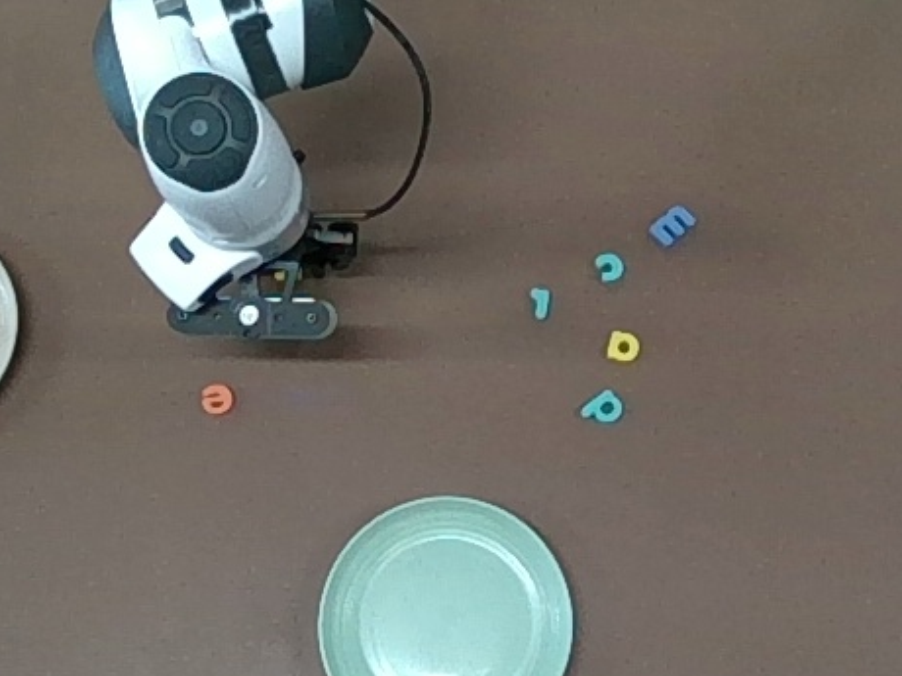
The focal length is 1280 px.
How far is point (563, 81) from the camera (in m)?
1.191
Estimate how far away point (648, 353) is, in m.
1.105
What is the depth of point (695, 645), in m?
1.028
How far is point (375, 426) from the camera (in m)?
1.085
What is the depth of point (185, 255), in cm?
90.3
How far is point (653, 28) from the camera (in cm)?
120.9
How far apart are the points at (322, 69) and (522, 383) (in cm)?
36.5
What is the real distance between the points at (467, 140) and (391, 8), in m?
0.156
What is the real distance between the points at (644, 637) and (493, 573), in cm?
13.2
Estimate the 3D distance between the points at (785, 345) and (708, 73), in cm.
27.3
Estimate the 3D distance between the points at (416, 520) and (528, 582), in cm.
10.4
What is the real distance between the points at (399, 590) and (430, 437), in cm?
13.0
